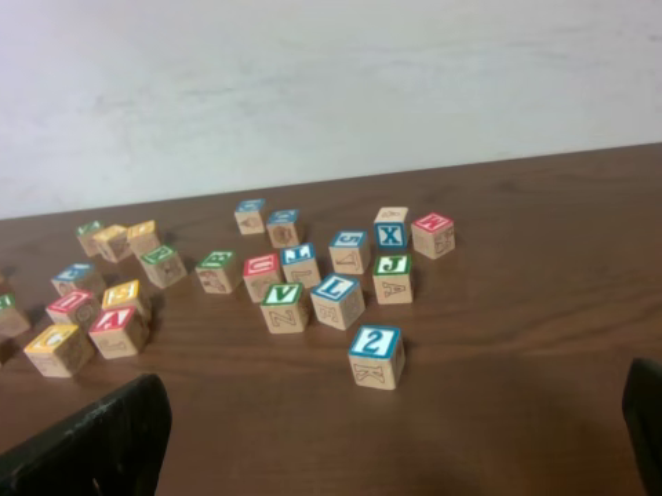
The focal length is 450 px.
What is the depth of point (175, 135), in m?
0.60
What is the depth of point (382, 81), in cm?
55.6
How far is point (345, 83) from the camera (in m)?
0.56
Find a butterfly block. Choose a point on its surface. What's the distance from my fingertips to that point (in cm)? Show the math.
Where the fingertips would meet: at (385, 410), depth ~ 9.5 cm
Butterfly block: at (61, 350), depth ~ 35.0 cm
Ahead = object depth - fingertip depth = 35.0 - 9.5 = 25.5 cm
Right of the fingertips ~ -25.7 cm
Down from the fingertips ~ 4.8 cm
Total distance = sqrt(ahead**2 + right**2 + down**2) = sqrt(25.5**2 + (-25.7)**2 + 4.8**2) = 36.5 cm
